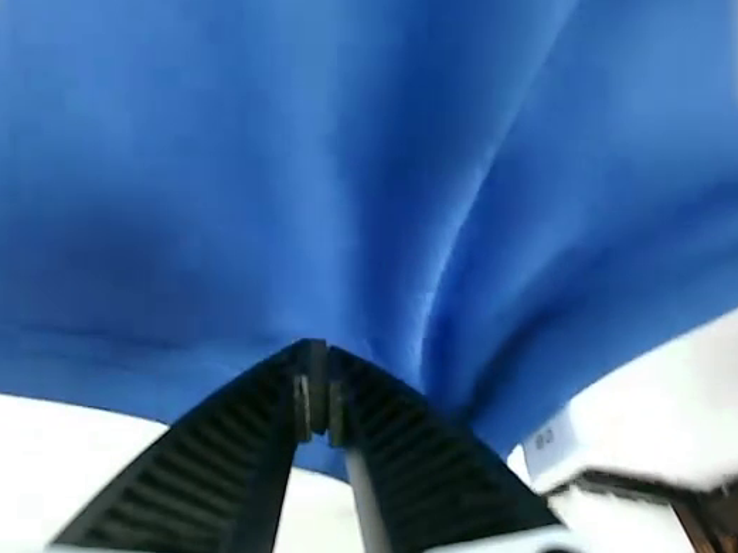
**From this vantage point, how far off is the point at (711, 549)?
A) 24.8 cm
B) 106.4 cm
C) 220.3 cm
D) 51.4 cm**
A

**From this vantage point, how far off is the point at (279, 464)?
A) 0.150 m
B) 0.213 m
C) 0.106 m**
C

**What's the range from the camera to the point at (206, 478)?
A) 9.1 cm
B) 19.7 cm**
A

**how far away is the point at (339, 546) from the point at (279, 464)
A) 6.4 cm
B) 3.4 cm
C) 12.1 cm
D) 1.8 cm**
C

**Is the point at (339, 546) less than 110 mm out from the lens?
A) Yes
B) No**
B

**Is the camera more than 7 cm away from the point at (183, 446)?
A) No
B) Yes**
B

